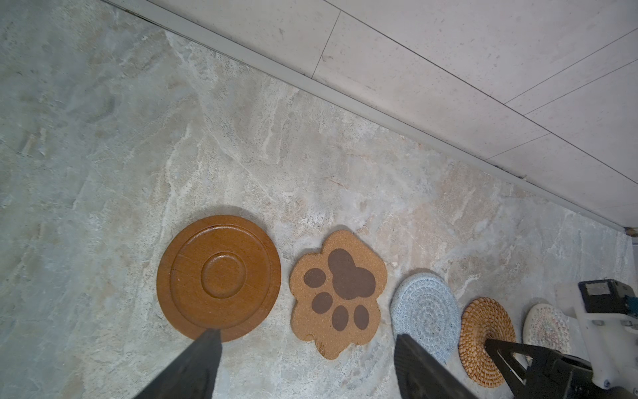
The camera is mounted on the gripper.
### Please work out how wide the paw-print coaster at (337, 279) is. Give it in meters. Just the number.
0.118

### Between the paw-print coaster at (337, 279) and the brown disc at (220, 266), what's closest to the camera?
brown disc

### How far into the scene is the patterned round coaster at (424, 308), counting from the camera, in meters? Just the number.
0.282

